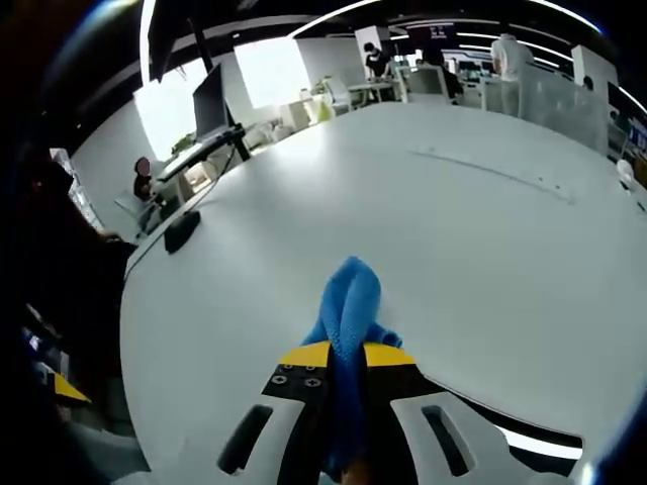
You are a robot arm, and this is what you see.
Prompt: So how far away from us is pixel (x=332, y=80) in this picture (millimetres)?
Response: 2629 millimetres.

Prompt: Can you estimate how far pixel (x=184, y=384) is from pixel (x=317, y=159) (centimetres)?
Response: 41.1 centimetres.

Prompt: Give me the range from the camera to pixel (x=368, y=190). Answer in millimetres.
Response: 263 millimetres.

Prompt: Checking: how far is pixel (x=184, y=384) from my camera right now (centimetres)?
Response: 12.6 centimetres.

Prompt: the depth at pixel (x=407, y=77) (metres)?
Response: 1.359 metres.

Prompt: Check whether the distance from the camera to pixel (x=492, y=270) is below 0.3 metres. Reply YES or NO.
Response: YES.

